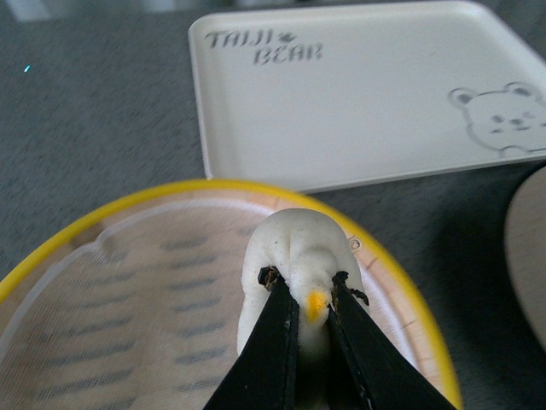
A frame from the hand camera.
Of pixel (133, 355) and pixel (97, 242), pixel (97, 242) is higher.
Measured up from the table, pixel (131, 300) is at 28 mm.
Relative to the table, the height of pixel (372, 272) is 47 mm.
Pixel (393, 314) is 40 mm above the table.
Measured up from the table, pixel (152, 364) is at 25 mm.
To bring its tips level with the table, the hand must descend 120 mm.
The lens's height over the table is 215 mm.
